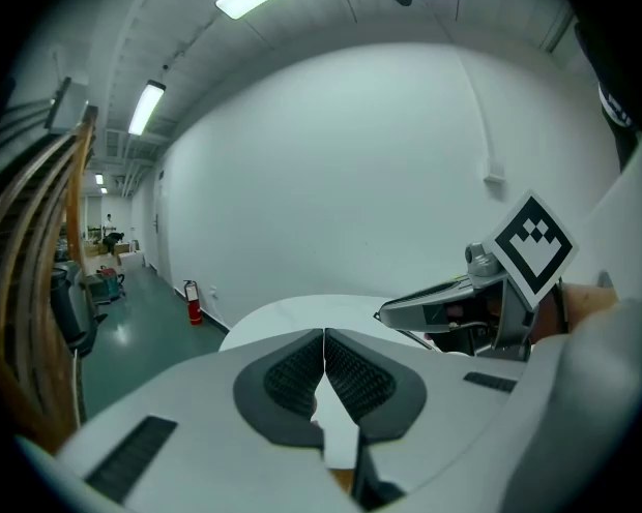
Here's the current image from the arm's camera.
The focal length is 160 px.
- Depth reading at the spot at pixel (x=232, y=280)?
[A] 44.0 inches
[B] 433.3 inches
[C] 202.1 inches
[D] 94.3 inches
- [A]
- Which is farther out, the spot at pixel (x=223, y=384) or the spot at pixel (x=200, y=124)?
[A] the spot at pixel (x=200, y=124)
[B] the spot at pixel (x=223, y=384)
- [A]
- Find the depth of the spot at pixel (x=214, y=156).
[A] 41.7 inches
[B] 19.8 inches
- [A]
- In terms of distance to the camera, which is greater: the spot at pixel (x=208, y=207) or the spot at pixel (x=458, y=255)?
[A] the spot at pixel (x=208, y=207)
[B] the spot at pixel (x=458, y=255)
- [A]
- Now find how far the spot at pixel (x=232, y=280) is from the spot at pixel (x=208, y=207).
[A] 18.3 inches
[B] 26.4 inches
[C] 8.8 inches
[D] 12.7 inches
- [B]
- How far from the camera would you say the spot at pixel (x=443, y=157) is?
[A] 8.5 inches
[B] 28.8 inches
[C] 19.1 inches
[D] 12.7 inches
- [C]
